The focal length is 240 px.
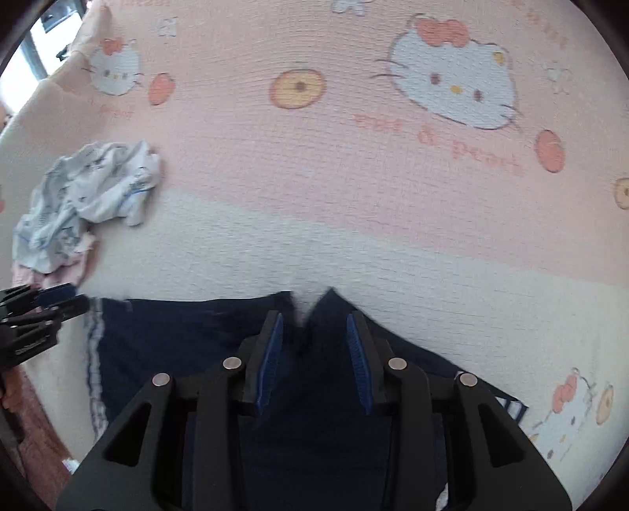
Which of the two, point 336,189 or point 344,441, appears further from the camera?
point 336,189

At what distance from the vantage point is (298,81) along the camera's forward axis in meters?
0.237

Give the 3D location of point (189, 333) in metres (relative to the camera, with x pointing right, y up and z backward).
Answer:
(-0.094, -0.057, -0.161)

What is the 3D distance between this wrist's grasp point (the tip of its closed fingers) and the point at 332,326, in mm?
32

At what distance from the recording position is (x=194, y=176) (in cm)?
22.6

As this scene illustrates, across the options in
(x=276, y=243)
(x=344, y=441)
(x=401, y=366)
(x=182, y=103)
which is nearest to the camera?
(x=401, y=366)

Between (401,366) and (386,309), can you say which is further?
(386,309)

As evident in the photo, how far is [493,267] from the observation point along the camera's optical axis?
16.5 centimetres

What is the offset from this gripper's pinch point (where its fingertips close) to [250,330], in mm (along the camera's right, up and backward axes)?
(-46, -14, -33)

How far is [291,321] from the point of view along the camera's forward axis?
0.161m

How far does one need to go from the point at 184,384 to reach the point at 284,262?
117 millimetres

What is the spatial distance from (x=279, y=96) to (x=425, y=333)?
293 mm

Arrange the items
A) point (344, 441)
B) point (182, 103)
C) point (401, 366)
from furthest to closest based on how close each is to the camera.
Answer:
point (182, 103)
point (344, 441)
point (401, 366)

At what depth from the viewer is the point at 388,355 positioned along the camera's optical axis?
89 mm

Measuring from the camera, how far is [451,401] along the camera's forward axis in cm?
6.7

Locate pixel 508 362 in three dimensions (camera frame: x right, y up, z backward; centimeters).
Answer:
(15.4, -8.2, -13.2)

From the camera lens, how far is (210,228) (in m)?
0.197

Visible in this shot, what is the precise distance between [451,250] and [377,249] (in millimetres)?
63

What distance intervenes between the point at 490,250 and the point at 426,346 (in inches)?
4.12

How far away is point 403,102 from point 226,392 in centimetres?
29.6

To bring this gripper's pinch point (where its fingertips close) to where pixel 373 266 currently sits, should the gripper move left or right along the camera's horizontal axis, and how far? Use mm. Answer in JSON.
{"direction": "right", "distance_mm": 42}

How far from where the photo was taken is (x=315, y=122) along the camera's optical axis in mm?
232

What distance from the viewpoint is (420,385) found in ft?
0.223

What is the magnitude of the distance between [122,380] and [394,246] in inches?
10.26

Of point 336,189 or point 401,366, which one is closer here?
point 401,366

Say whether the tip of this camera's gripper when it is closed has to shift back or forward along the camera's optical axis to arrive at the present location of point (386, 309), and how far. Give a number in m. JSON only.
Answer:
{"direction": "forward", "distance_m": 0.030}

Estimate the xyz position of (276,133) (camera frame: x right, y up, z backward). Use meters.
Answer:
(-0.040, 0.135, -0.235)
